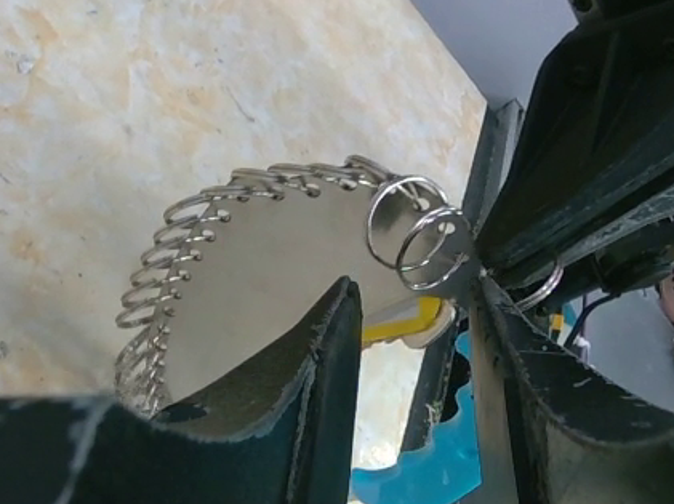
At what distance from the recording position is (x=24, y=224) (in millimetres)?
254

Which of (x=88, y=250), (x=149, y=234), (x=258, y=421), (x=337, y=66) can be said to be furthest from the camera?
(x=337, y=66)

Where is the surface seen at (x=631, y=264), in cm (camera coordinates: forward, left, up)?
(44.4, -21.9, -1.0)

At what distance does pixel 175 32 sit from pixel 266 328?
24.2 cm

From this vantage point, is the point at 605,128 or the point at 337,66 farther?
the point at 337,66

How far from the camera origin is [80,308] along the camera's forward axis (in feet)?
0.840

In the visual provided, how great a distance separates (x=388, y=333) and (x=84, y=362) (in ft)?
0.451

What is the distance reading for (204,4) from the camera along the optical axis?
1.287ft

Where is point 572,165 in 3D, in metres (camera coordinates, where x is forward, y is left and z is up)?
(0.156, -0.061, 0.022)

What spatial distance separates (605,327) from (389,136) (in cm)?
34.2

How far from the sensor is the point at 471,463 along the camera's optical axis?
19.7 centimetres

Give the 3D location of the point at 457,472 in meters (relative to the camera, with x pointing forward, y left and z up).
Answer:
(0.199, -0.038, -0.070)

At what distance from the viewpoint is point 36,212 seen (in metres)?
0.259

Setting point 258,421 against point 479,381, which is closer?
point 258,421

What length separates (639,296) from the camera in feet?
2.591

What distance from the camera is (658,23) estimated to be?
157 mm

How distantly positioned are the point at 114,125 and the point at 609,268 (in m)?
0.348

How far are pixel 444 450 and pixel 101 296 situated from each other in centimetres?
15.0

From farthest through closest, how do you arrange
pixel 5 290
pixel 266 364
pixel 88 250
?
pixel 88 250 → pixel 5 290 → pixel 266 364

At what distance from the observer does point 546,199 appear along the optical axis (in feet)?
0.504

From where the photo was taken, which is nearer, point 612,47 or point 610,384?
point 610,384

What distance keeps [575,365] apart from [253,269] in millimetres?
104

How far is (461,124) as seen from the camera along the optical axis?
24.03 inches
